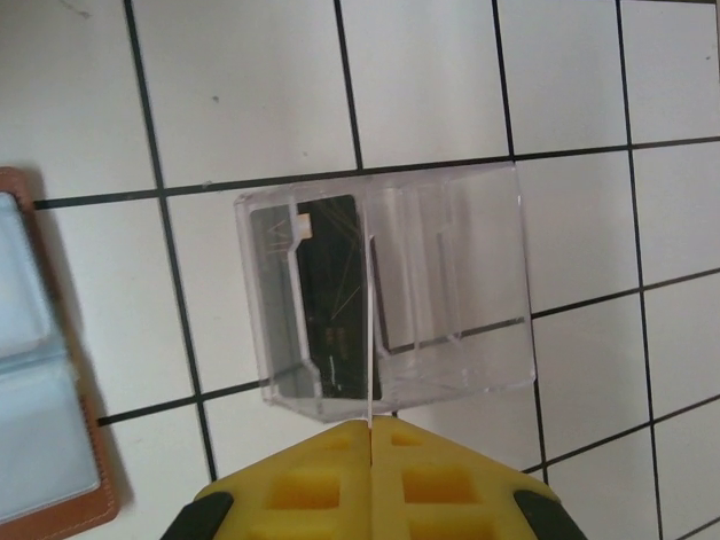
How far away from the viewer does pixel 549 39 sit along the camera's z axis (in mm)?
285

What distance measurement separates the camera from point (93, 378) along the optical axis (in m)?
0.202

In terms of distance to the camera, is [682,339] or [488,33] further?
[682,339]

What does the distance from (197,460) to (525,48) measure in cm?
29.8

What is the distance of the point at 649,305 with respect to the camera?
323 mm

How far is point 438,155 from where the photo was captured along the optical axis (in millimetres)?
260

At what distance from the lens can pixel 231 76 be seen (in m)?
0.219

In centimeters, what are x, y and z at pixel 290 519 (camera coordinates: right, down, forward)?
(-0.9, 3.2, 5.7)

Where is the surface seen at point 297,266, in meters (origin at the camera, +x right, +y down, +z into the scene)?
(-0.027, -0.001, 0.194)

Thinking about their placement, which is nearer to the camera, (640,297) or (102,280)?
(102,280)

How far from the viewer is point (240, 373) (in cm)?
22.5

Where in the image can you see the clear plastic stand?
(452, 283)

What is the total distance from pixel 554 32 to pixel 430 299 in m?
0.188

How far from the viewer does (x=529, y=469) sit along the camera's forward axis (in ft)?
0.951

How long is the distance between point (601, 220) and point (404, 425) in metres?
0.276

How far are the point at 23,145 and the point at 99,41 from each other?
2.20 inches

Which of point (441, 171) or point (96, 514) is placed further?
point (441, 171)

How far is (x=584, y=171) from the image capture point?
0.977 ft

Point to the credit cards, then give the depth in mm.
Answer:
[329,306], 205 mm
